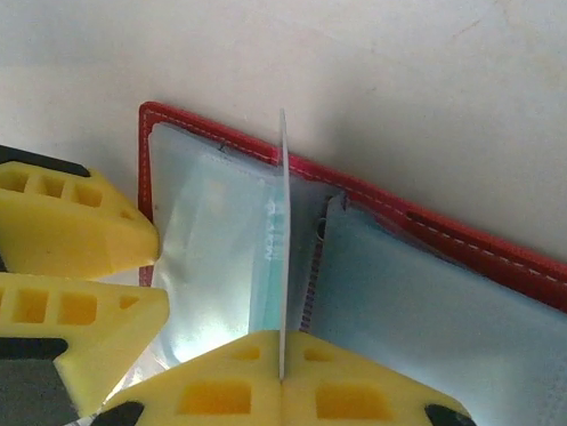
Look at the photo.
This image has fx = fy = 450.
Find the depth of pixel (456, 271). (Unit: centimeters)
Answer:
about 9.8 cm
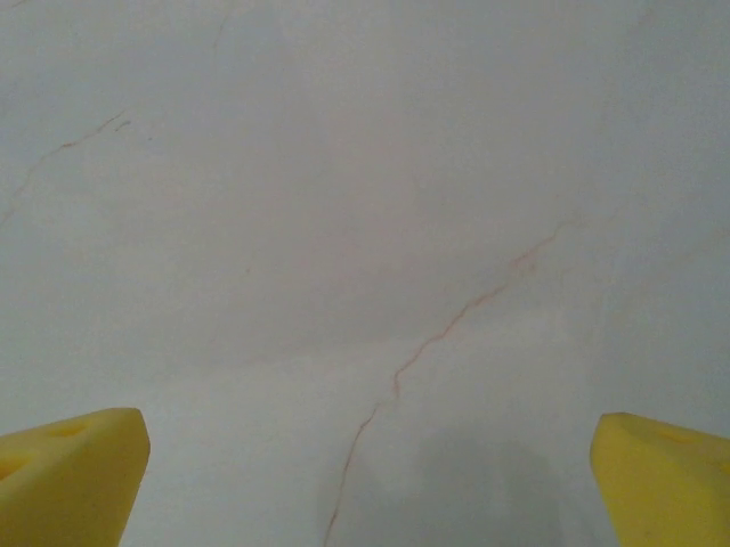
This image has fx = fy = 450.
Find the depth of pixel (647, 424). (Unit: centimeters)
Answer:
about 8.4 cm
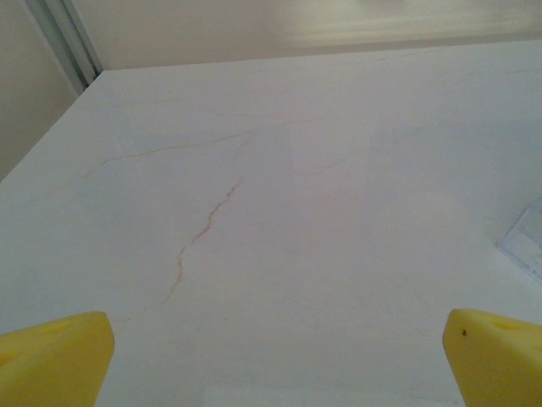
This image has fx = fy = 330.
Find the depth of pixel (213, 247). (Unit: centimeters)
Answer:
about 21.8 cm
